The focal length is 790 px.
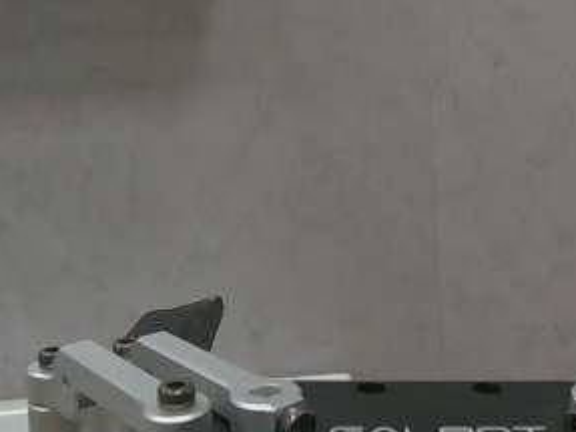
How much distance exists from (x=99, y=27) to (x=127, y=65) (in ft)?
0.123

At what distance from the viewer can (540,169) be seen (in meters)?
0.655

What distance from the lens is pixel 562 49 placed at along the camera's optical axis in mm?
635

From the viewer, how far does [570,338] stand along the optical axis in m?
0.681

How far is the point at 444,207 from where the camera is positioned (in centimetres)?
66.3

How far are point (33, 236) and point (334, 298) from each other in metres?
0.251

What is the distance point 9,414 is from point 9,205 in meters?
0.167

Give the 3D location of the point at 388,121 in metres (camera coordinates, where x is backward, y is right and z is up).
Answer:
(-0.650, 0.084, 0.079)

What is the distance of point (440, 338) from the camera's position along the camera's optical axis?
2.239ft

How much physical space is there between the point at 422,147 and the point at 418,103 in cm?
3.7

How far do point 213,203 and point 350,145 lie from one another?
122 mm

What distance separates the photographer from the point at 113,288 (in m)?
0.673

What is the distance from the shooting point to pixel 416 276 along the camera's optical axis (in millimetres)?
673

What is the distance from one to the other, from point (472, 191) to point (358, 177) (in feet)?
0.324

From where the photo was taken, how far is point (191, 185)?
2.159 feet

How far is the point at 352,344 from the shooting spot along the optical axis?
68.3 centimetres

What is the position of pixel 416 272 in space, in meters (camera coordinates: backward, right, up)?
(-0.673, 0.110, -0.047)

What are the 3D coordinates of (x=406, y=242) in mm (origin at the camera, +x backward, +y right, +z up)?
(-668, 101, -22)
